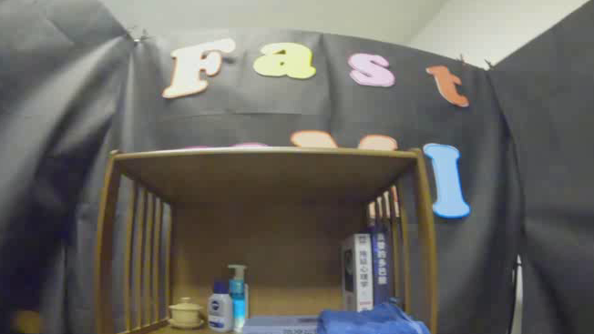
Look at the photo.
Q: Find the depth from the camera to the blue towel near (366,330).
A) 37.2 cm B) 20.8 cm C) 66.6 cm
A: A
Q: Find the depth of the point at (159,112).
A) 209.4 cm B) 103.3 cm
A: B
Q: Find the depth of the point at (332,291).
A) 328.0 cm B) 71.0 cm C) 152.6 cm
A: B
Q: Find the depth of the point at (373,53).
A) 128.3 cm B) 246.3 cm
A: A
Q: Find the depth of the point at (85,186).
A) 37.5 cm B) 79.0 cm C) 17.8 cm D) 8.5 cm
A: B
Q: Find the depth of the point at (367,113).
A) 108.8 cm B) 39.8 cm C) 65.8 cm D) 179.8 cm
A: A
